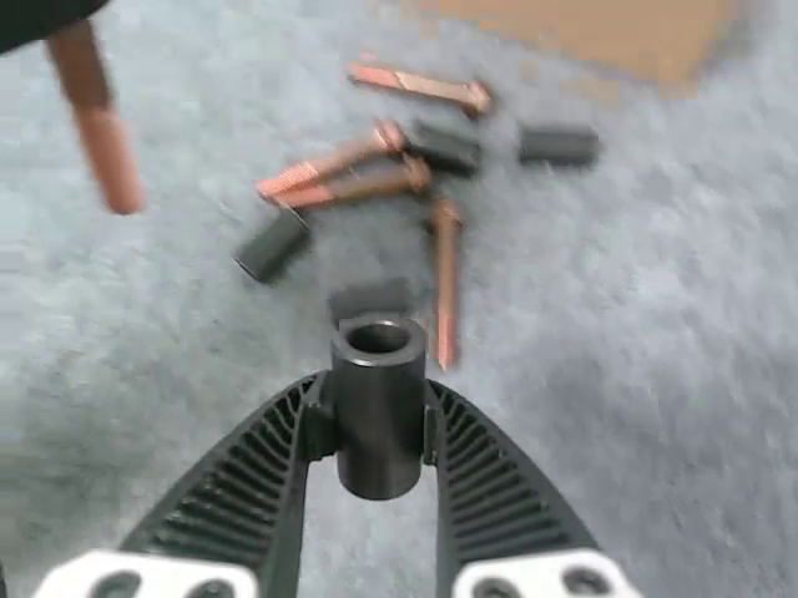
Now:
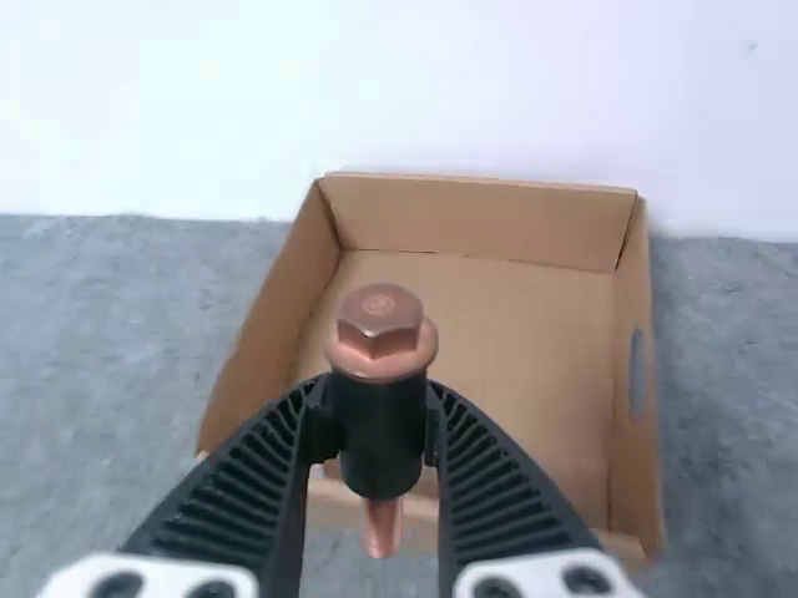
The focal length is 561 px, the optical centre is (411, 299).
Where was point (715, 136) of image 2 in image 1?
out of view
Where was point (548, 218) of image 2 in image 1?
out of view
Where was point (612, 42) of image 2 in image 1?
out of view
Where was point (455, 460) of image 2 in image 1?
on the gripper
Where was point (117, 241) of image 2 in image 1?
out of view
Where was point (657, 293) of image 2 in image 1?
out of view
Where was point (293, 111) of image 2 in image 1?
out of view
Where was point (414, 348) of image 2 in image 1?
moved
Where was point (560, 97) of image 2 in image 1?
out of view
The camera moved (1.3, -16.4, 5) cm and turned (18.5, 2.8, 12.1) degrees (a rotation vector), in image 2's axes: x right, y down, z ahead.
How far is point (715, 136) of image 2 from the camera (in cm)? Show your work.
Same point in image 1: out of view, so can't triangulate
Depth by eye: about 32.6 cm
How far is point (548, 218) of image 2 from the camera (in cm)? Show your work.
Same point in image 1: out of view, so can't triangulate
Depth by eye: about 35.8 cm
